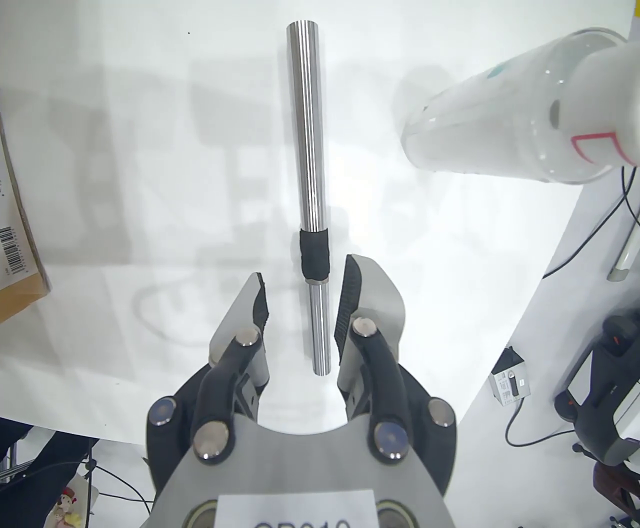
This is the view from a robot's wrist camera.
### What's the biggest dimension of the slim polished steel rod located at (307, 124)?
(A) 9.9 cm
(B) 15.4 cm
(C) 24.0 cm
(C)

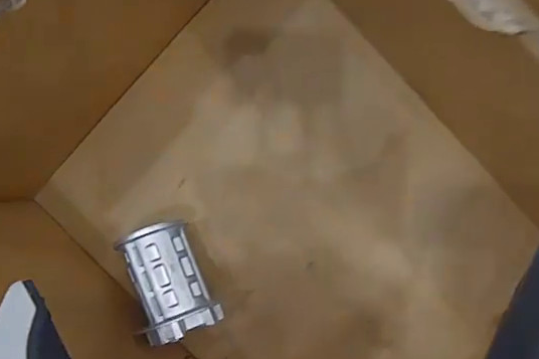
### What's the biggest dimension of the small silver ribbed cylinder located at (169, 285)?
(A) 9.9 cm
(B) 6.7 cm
(B)

